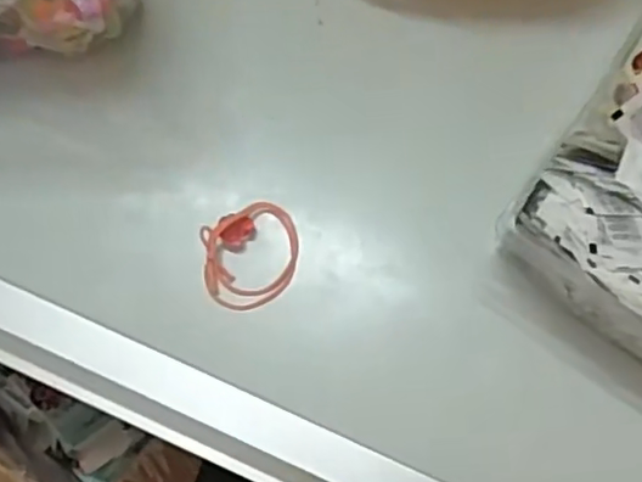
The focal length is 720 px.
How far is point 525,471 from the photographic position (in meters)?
0.549

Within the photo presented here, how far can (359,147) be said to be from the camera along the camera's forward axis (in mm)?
479

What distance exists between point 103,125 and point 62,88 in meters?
0.031

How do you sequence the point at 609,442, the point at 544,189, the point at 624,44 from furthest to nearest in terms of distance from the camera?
1. the point at 609,442
2. the point at 624,44
3. the point at 544,189

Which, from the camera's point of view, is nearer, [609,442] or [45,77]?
[45,77]

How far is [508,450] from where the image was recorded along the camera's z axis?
0.552m

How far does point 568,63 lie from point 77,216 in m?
0.311

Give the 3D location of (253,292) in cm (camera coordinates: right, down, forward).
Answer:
(-3.6, 2.8, 39.3)

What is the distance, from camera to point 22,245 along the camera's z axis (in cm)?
44.5

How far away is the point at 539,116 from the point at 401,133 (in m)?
0.087

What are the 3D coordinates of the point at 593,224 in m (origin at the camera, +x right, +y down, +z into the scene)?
(0.131, -0.008, 0.342)

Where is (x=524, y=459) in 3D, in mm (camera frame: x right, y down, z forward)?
(160, 171, 548)

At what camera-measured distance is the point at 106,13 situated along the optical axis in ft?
1.311

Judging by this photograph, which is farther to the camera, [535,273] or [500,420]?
[500,420]

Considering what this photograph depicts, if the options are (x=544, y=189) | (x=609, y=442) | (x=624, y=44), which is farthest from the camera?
(x=609, y=442)

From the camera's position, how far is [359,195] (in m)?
0.497

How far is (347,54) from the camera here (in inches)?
17.89

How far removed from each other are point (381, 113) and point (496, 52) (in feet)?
0.261

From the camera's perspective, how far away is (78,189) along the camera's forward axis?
0.447 m

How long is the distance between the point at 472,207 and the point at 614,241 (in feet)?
0.550

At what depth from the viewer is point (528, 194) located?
362 millimetres

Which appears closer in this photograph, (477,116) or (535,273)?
(535,273)

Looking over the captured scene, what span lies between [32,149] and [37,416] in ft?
1.477
